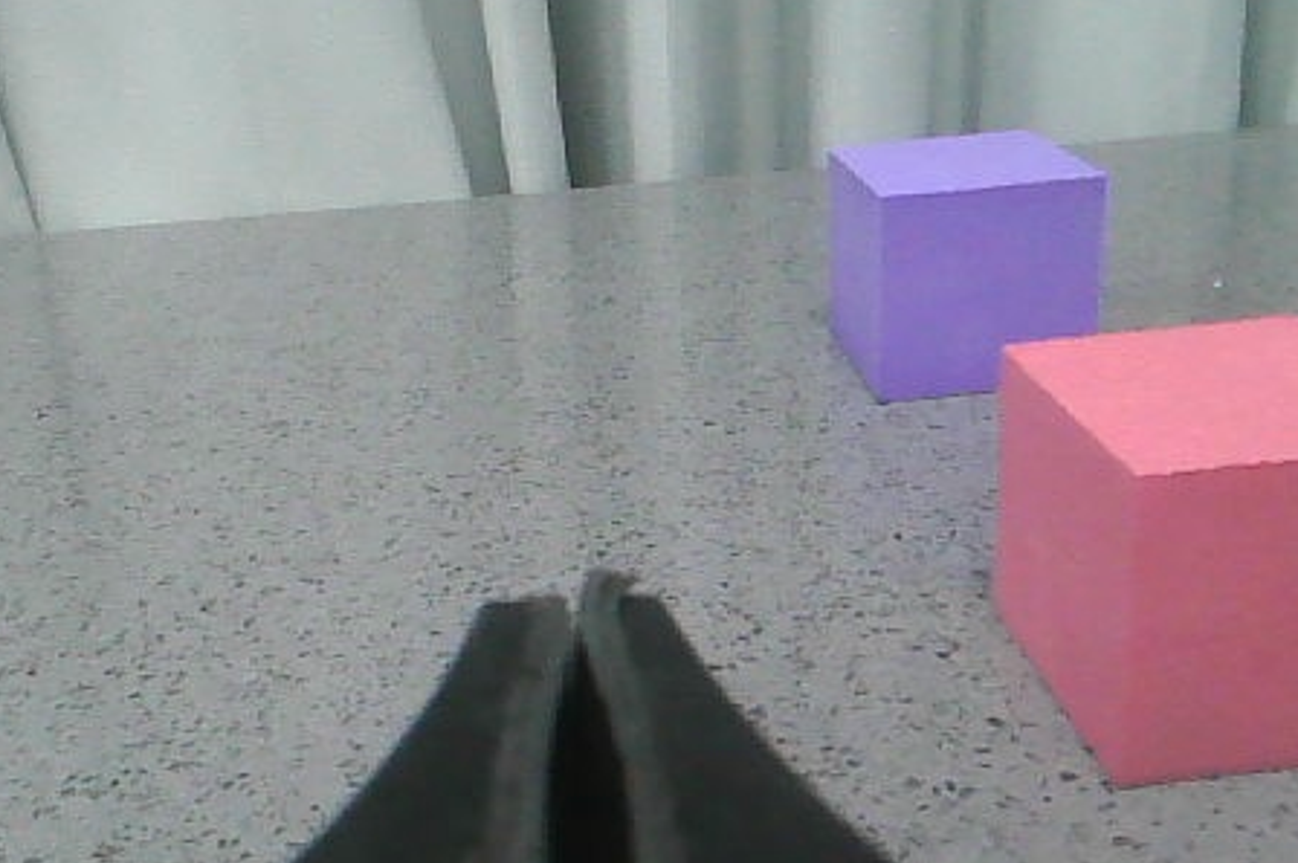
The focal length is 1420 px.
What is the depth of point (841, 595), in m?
0.30
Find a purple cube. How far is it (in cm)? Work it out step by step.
Location: (969, 259)
Edges: (829, 268), (1101, 263)
Size in pixels = √((1101 − 829)² + (268 − 263)²) = 272 px
True size ≈ 7.9 cm
Depth = focal length × true size / size in pixels = 1420 × 7.9 / 272 = 41.2 cm
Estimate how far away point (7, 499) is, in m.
0.39
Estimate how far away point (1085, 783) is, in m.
0.24
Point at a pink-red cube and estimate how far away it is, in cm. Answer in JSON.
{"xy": [1238, 545], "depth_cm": 22.5}
